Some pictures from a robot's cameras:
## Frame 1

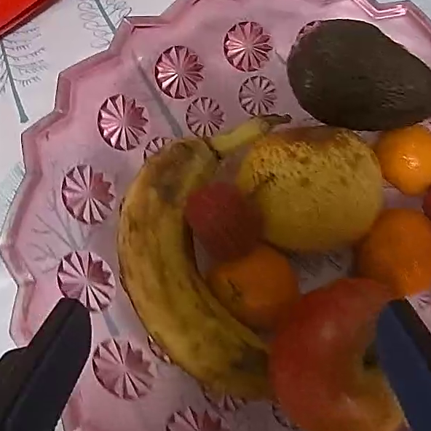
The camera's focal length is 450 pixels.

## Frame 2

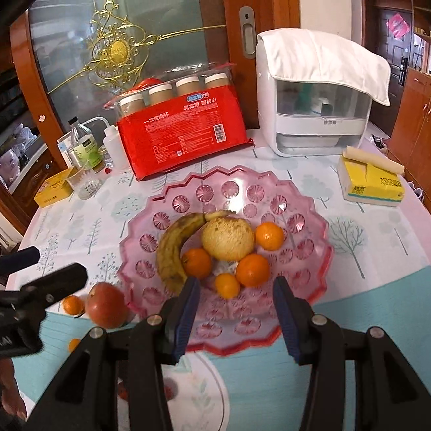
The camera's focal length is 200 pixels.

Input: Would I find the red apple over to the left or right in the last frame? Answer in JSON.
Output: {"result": "left"}
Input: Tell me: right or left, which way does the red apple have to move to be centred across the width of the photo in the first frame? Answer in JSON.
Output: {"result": "left"}
